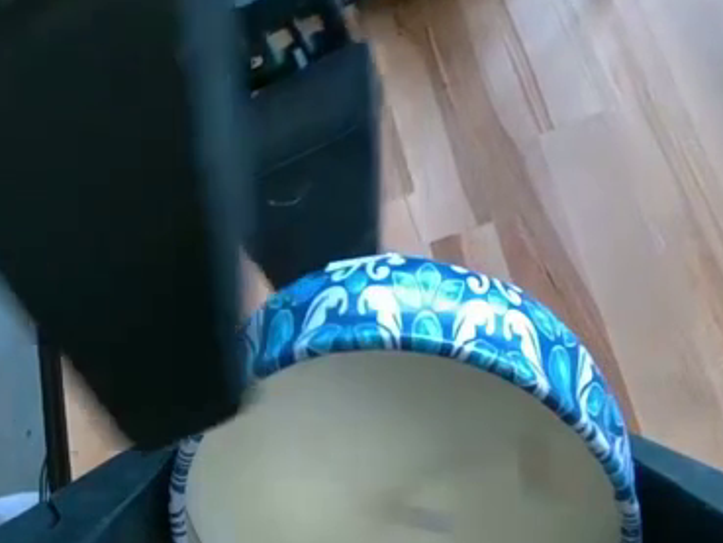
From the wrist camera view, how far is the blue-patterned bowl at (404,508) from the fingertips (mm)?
The fingertips are 17 mm from the blue-patterned bowl at (404,508).
